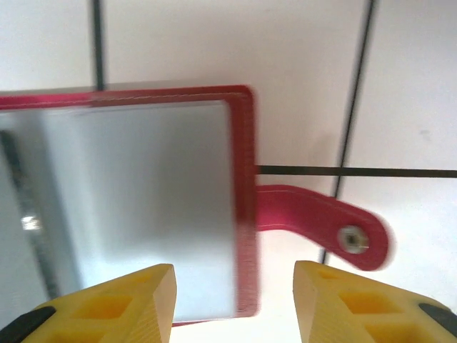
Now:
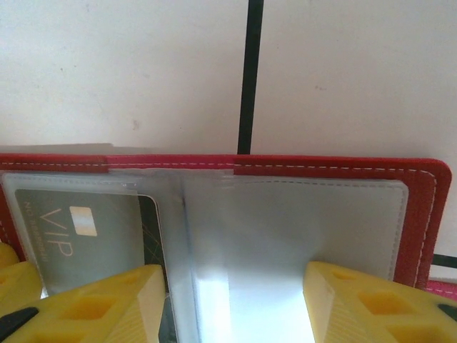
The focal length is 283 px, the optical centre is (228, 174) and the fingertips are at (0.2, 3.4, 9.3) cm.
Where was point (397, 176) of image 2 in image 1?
[218, 98]
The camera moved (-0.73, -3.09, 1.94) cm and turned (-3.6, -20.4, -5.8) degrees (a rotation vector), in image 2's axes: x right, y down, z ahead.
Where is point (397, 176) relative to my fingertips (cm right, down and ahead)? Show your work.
Same point in image 1: (218, 98)
Lens distortion: small
Without the rotation = (218, 98) rotated by (3.6, 20.4, 5.8) degrees = (332, 78)
Parallax in y = 78 − 176 = -98 px
Pixels from centre = 78 − 174 = -96 px
Depth = (focal length × move down − pixels from centre × move ahead) ÷ parallax = (283 × (-3.09) − (-96) × 1.94) ÷ (-98) = (-874.47 − (-186.24)) ÷ (-98) = -688.23 ÷ (-98) = 7.0 cm
Right of the camera = (x − centre x) × depth ÷ focal length = (397 − 228) × 7.0 ÷ 283 = 4.2 cm
Down from the camera = (y − centre y) × depth ÷ focal length = (176 − 174) × 7.0 ÷ 283 = 0.0 cm
From the fingertips = (right, down, depth) − fingertips = (4.2, 0.0, 7.0) − (0.2, 3.4, 9.3) = (4.0, -3.4, -2.3) cm
Between the fingers? no
